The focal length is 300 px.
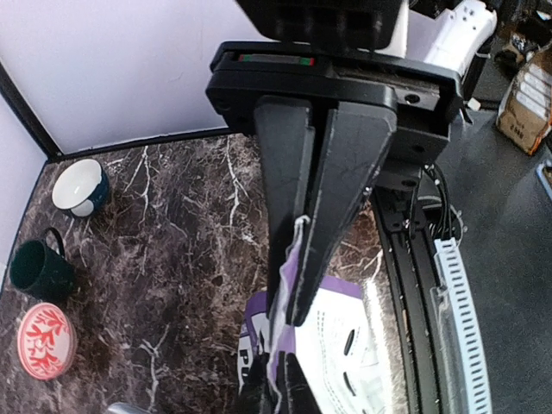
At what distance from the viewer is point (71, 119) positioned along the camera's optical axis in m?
0.572

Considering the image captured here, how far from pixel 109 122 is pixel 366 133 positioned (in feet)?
2.192

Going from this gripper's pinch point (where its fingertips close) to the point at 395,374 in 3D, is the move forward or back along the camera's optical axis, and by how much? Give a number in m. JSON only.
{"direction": "forward", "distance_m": 0.223}

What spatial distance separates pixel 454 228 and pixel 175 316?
0.446 metres

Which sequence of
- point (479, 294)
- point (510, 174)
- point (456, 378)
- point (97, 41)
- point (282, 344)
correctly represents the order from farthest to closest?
point (510, 174) → point (97, 41) → point (479, 294) → point (456, 378) → point (282, 344)

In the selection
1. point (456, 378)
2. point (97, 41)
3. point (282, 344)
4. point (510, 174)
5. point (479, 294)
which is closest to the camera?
point (282, 344)

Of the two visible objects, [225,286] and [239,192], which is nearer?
[225,286]

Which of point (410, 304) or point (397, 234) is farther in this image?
point (397, 234)

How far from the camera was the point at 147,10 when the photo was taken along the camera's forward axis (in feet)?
1.308

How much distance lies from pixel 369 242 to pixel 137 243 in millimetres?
362

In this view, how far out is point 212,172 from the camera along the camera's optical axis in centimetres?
51.1

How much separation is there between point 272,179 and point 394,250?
368 millimetres

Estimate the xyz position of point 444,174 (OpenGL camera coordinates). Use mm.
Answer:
(320, 62, -472)

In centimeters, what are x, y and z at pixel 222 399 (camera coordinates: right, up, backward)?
(-5.8, -24.1, -31.7)

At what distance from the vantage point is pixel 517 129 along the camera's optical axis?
47.1cm

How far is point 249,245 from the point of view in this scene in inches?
17.01

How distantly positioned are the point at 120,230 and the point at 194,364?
0.841 ft

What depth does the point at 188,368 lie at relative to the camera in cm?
34.1

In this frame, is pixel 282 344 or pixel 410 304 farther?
pixel 410 304

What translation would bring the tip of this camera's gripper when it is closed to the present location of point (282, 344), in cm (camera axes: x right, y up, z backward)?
(0.2, 0.7, -0.3)

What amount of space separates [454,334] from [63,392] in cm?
57.9

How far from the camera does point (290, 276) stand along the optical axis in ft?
0.311

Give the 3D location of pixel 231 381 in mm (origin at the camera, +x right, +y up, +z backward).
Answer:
(-47, -219, -329)

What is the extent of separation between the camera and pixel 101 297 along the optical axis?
15.71 inches

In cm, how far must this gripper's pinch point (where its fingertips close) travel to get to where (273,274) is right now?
3.2

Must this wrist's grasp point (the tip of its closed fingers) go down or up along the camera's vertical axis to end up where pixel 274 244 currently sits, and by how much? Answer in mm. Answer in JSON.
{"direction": "up", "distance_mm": 42}

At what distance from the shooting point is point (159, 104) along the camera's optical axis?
1.883ft
